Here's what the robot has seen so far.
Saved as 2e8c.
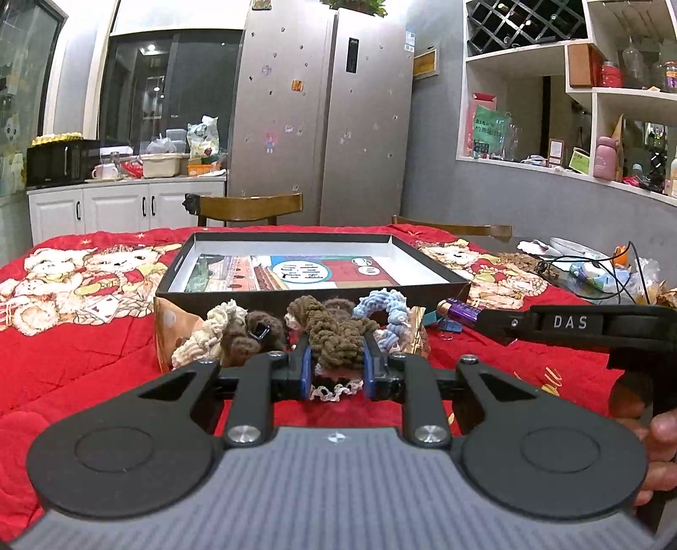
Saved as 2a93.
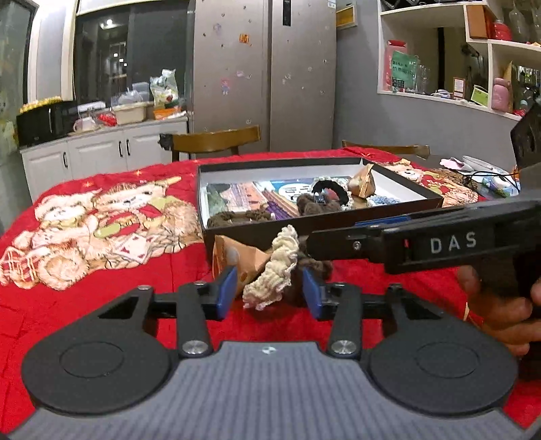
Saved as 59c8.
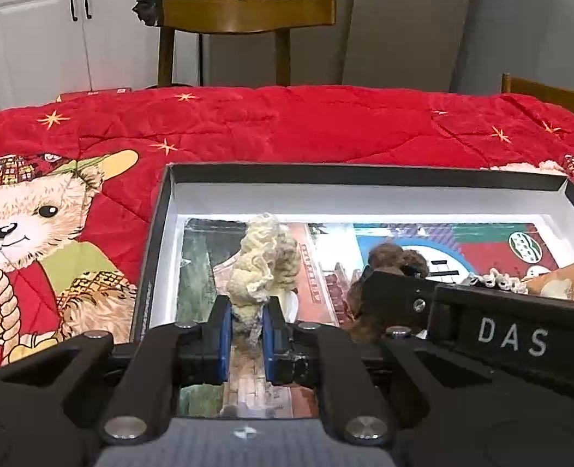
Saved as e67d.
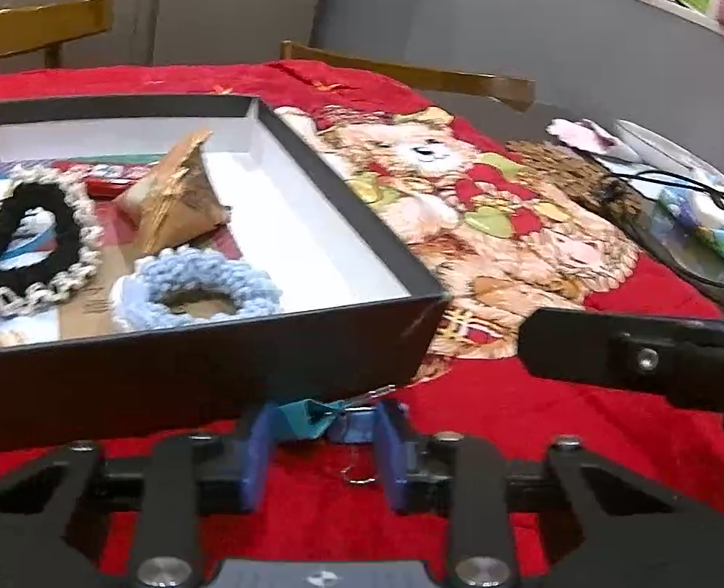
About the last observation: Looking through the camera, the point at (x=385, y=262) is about 22 centimetres away.
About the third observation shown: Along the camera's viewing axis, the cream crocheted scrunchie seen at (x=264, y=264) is 15 centimetres out.
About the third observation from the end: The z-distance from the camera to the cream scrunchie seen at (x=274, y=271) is 17 centimetres.
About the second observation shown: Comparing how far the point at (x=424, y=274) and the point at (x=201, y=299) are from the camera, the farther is the point at (x=424, y=274).
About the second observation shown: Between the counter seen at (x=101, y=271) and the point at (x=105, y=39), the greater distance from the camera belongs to the point at (x=105, y=39).
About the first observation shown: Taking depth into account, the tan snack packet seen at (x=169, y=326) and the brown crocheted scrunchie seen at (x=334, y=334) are 15 centimetres apart.
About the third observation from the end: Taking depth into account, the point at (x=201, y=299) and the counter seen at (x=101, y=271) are 18 centimetres apart.
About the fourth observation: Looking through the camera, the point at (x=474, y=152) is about 44 centimetres away.
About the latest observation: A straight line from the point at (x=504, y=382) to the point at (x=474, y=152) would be 27 centimetres long.
